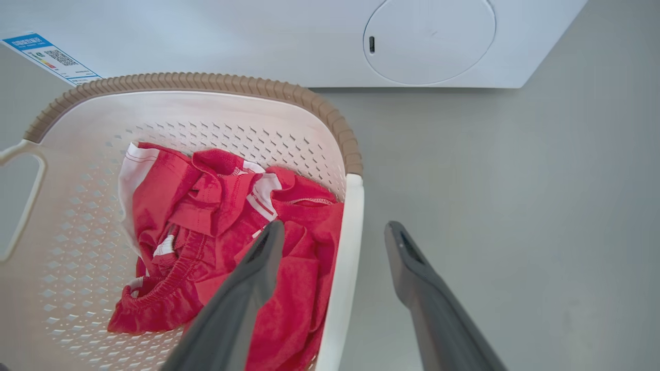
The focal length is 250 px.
**Question:** Find the distance between the white washer at pixel [257, 36] and the camera. I need it in mm.
**Answer:** 206

**Question:** Along the viewing direction, how far away is the surface at [200, 16] in mm?
**Answer:** 196

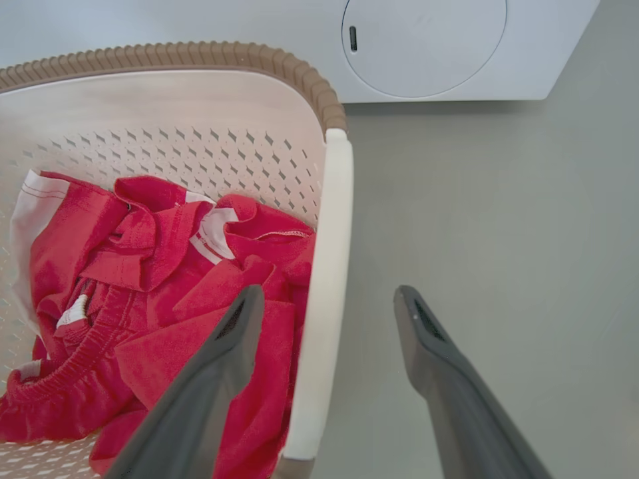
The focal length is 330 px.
**Question:** Find the distance between the white washer at pixel [470, 66] and the camera. I need it in mm.
**Answer:** 228

**Question:** Along the viewing direction, how far away is the surface at [152, 233] in mm?
**Answer:** 223

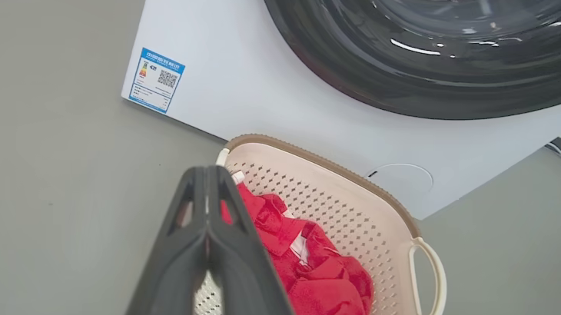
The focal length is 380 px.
**Question:** Find the distance between the surface at [340, 195] and the camera. I need it in mm.
**Answer:** 555

**Question:** Along the viewing direction, how far away is the basket at pixel [358, 217] in mm?
**Answer:** 566

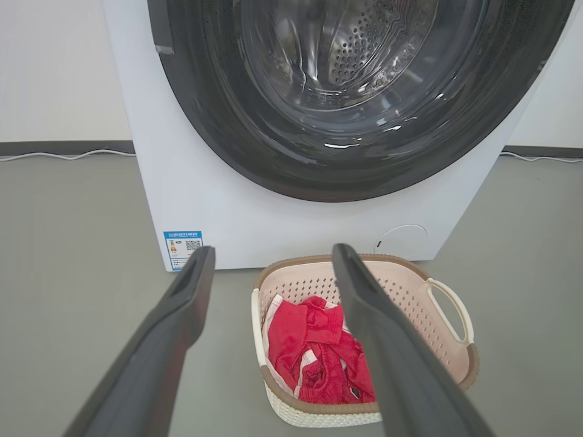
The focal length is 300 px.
**Question:** Find the distance between the surface at [194, 122] and the camera. I need it in mm.
**Answer:** 363

**Question:** Along the viewing direction, how far away is the surface at [544, 421] in mm?
**Answer:** 447

